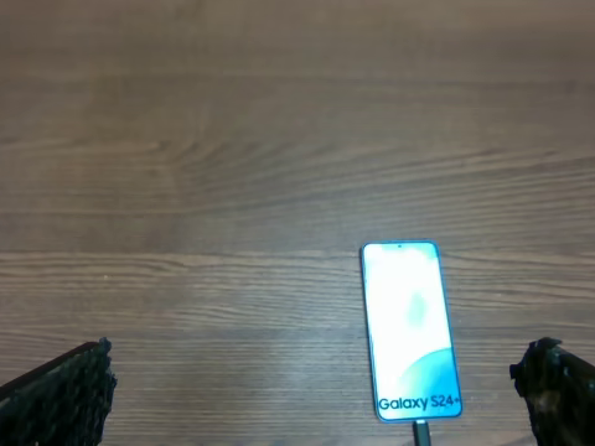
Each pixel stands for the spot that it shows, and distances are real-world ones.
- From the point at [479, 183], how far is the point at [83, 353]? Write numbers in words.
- forty-two centimetres
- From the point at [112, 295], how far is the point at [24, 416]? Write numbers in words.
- thirty-two centimetres
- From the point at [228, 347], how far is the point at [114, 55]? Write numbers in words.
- thirty-five centimetres
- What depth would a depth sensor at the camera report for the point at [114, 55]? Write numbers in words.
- forty-six centimetres
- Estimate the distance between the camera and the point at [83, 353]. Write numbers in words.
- nine centimetres
